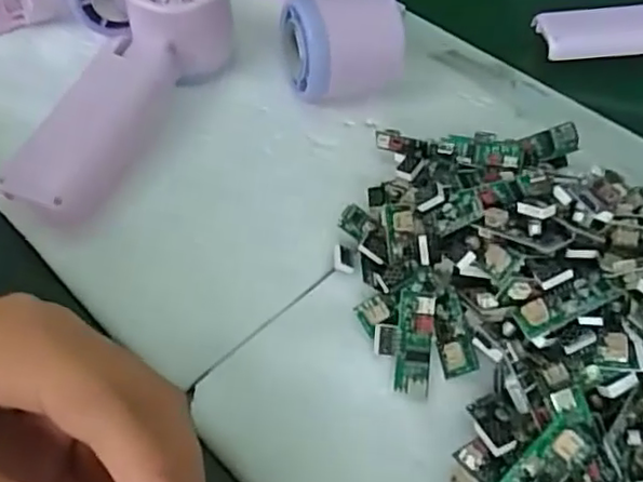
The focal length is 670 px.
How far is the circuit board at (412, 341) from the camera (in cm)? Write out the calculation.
Endpoints: (419, 284), (410, 398)
Actual span ≈ 4.5 cm
Span in the image = sqrt((419 - 410)^2 + (398 - 284)^2) = 114 px
Depth = focal length * actual span / span in the image = 670 * 4.5 / 114 = 26.4 cm
